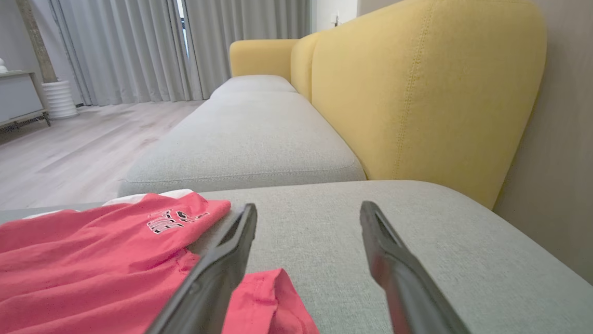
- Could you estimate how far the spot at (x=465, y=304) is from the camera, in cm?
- 19.8cm.
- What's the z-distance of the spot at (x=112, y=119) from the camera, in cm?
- It's roughly 257.6cm from the lens.
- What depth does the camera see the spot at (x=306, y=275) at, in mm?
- I'd say 226mm.
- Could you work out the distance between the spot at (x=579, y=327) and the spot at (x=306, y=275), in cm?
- Somewhere around 22.8cm.
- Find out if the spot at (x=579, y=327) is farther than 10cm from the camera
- yes
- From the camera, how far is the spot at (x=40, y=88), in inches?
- Around 91.9in.
